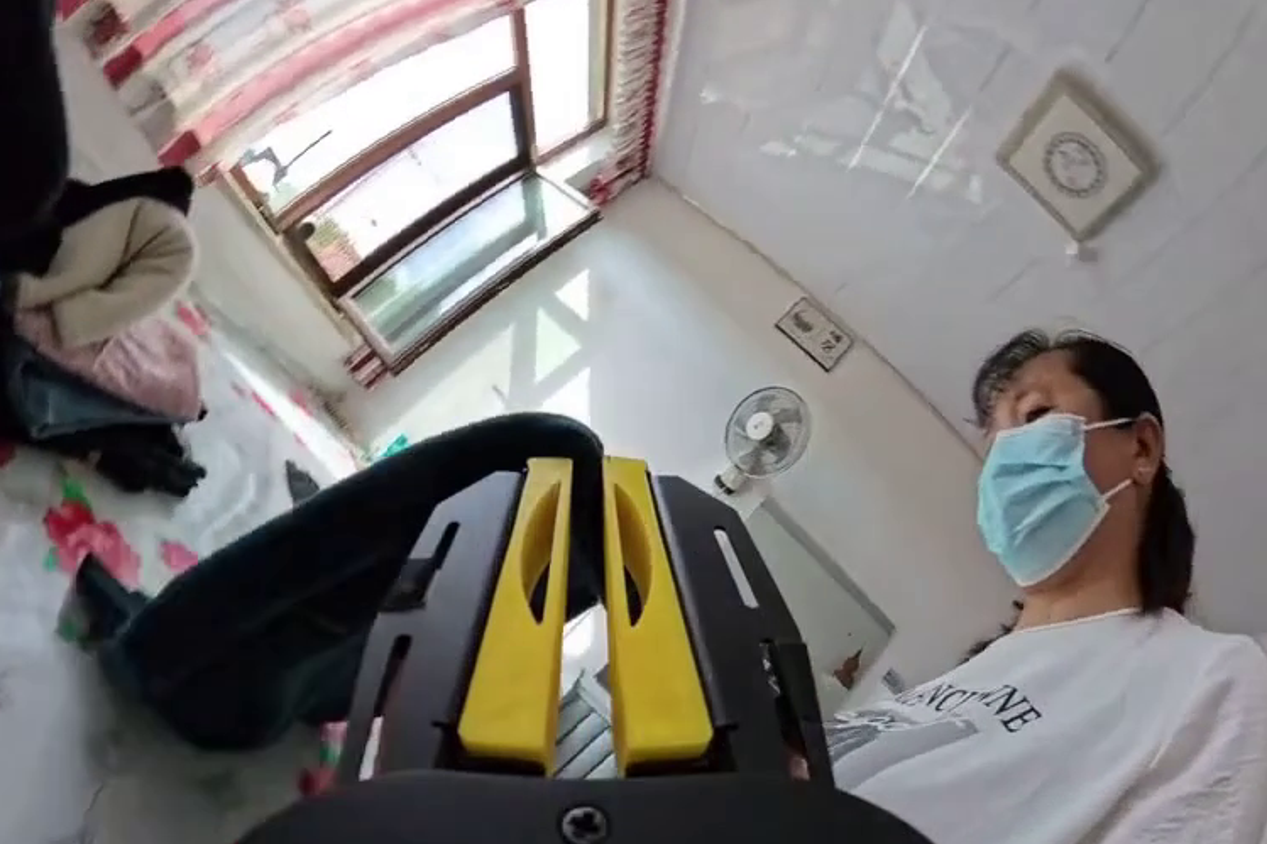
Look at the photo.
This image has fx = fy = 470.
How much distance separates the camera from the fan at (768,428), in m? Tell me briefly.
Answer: The fan at (768,428) lies at roughly 2.161 m from the camera.
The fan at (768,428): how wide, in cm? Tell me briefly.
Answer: Side to side, the width of the fan at (768,428) is about 39.5 cm.
